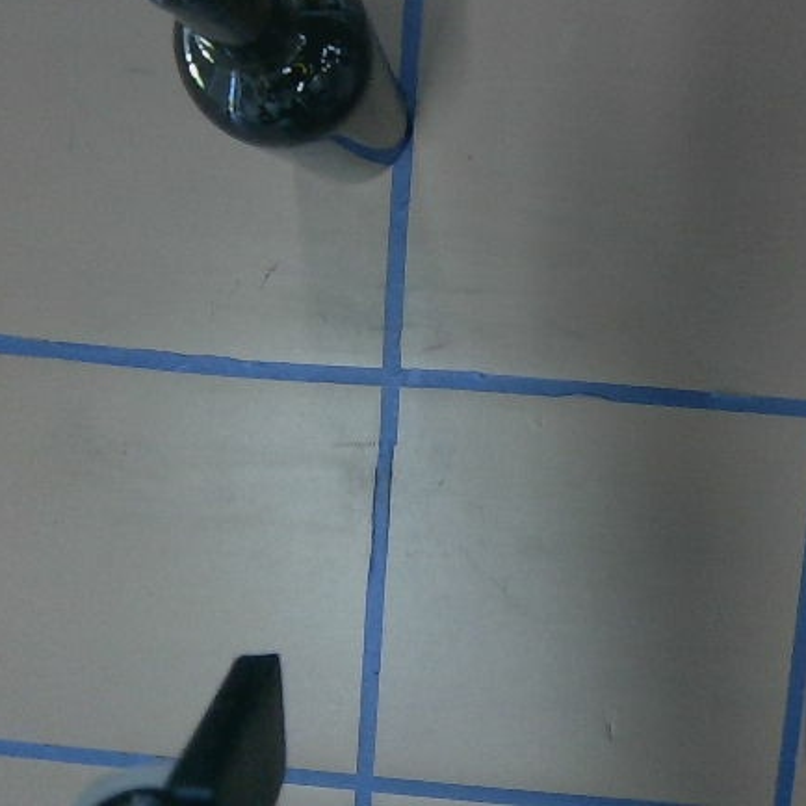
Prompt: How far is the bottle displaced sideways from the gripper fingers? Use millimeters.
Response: left: 75 mm

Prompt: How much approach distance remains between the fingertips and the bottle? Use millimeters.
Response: 131 mm

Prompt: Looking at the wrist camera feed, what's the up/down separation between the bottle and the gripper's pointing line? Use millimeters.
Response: up: 143 mm

